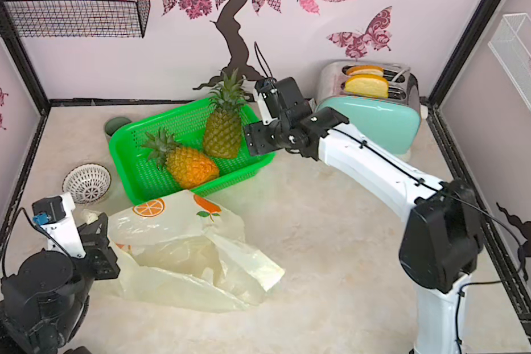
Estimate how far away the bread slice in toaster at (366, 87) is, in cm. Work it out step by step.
Real span ≈ 10.3 cm
Edges: (344, 87), (389, 87)
Apparent span = 389 − 344 = 45 px
Focal length ≈ 410 px
Depth = focal length × real span ÷ apparent span = 410 × 10.3 ÷ 45 = 93.8 cm
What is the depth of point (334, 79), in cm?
105.5
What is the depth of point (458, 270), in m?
0.545
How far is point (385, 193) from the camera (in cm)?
56.8
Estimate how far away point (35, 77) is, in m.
1.184
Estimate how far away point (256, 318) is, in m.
0.847
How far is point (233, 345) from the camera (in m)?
0.810
